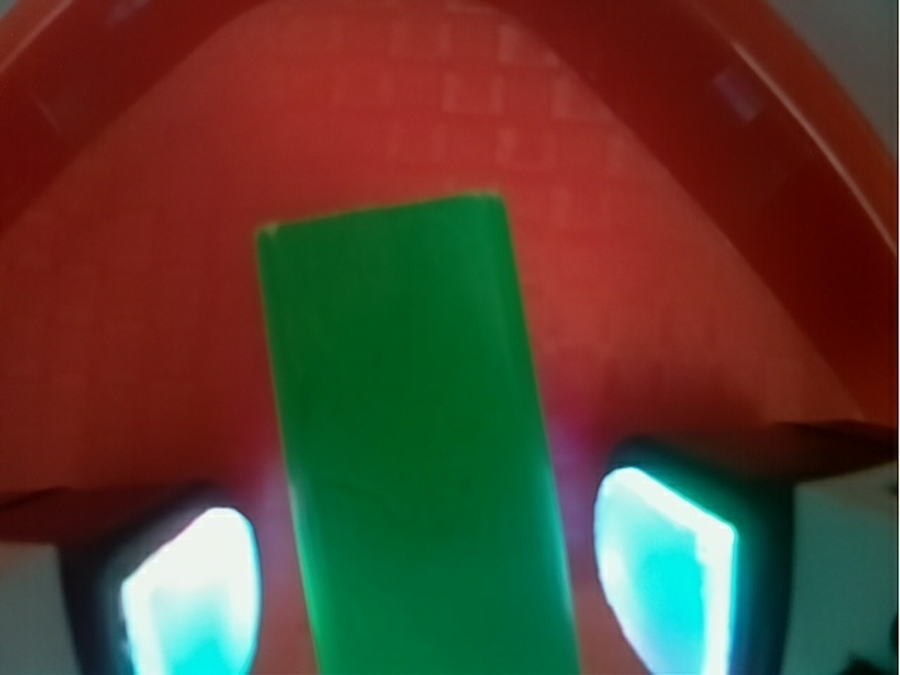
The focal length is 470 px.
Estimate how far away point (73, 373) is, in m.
0.063
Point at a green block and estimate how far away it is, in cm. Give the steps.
Position in the image: (423, 488)
Edge pixels: (286, 468), (542, 431)
Apparent size = √((542 − 286)² + (468 − 431)²) = 259 px
Actual size ≈ 2.8 cm
Distance = focal length × actual size / apparent size = 470 × 2.8 / 259 = 5.1 cm
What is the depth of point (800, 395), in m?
0.064
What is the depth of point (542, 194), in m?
0.065
